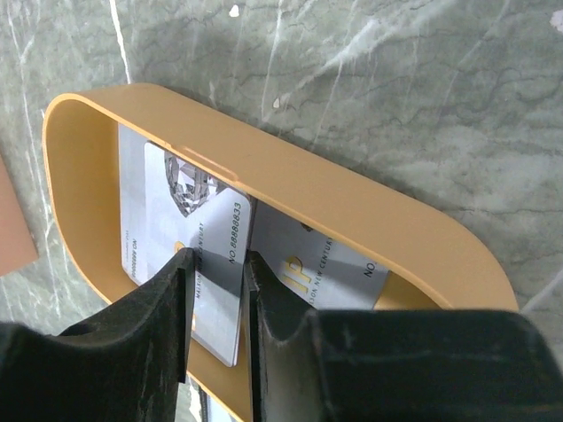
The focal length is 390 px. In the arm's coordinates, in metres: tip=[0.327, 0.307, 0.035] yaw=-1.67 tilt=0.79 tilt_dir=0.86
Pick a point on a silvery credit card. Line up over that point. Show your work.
Silvery credit card: pixel (199, 210)
Spot straight below the gripper: (220, 259)
Gap right in the picture ≈ -0.004 m
Gap up in the picture ≈ 0.022 m
Picture right, in the arm's axes = (cos(yaw), sin(yaw)) = (cos(-1.67), sin(-1.67)) = (-0.099, -0.995)
Picture up, in the arm's axes = (-sin(yaw), cos(yaw)) = (0.995, -0.099)
Move = gap right × picture right + gap up × picture up = -0.004 × (-0.099, -0.995) + 0.022 × (0.995, -0.099) = (0.022, 0.002) m
New position = tip + move = (0.327, 0.307) + (0.022, 0.002) = (0.349, 0.309) m
Distance to move = √(0.022² + 0.002²) = 0.022 m
Lined up before moving (within 0.02 m)? 0.022 ≥ 0.02, so no
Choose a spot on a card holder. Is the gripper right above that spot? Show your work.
Card holder: pixel (446, 275)
Spot straight below the gripper: (220, 259)
Gap right in the picture ≈ 0.076 m
Gap up in the picture ≈ 0.031 m (as if seen from straight overhead; perspective puts the point's pixel below the landing spot)
Picture right, in the arm's axes = (cos(yaw), sin(yaw)) = (cos(-1.67), sin(-1.67)) = (-0.099, -0.995)
Picture up, in the arm's axes = (-sin(yaw), cos(yaw)) = (0.995, -0.099)
Move = gap right × picture right + gap up × picture up = 0.076 × (-0.099, -0.995) + 0.031 × (0.995, -0.099) = (0.023, -0.079) m
New position = tip + move = (0.327, 0.307) + (0.023, -0.079) = (0.350, 0.228) m
Distance to move = √(0.023² + (-0.079)²) = 0.082 m
Lined up (within 0.02 m)? 0.082 ≥ 0.02, so no
